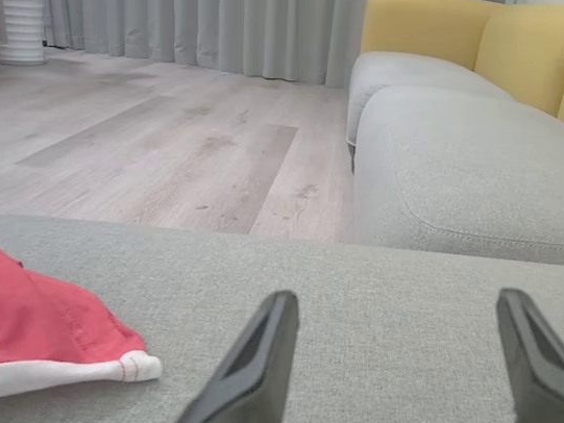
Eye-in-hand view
Comparing pixel x=435, y=377 and pixel x=426, y=26, the more distant object is pixel x=426, y=26.
Relative to the camera, pixel x=535, y=86 sits at a depth of 1701 millimeters.
The camera is separated from pixel x=418, y=235 by 597 millimeters.
Between pixel x=184, y=109 and pixel x=132, y=283, the one more in the foreground is pixel x=132, y=283.
Pixel x=92, y=274 appears at a camera distance of 351 millimeters.
In the real scene, pixel x=132, y=283 and pixel x=418, y=235 are separated by 361 millimeters, point to point.
